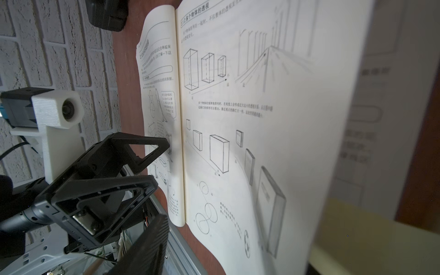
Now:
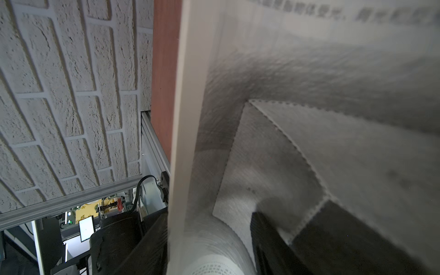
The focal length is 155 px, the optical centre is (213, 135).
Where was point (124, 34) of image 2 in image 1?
[101, 93]
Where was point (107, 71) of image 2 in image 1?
[90, 118]
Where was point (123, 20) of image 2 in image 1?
[100, 85]
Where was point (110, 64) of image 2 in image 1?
[92, 113]
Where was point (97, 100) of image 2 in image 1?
[83, 140]
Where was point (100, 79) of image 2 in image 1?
[85, 124]
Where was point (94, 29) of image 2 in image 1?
[80, 93]
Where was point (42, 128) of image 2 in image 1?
[39, 167]
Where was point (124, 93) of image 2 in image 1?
[103, 133]
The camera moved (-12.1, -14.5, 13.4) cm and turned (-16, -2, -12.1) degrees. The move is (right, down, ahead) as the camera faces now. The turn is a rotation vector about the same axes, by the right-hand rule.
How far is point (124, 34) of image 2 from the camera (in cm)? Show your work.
Match in image 1: (101, 93)
Lens distortion: small, but non-square pixels can throw off triangulation
Depth by eye ≈ 35.1 cm
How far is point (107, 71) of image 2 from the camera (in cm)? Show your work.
Match in image 1: (90, 118)
Lens distortion: small, but non-square pixels can throw off triangulation
Depth by eye ≈ 37.4 cm
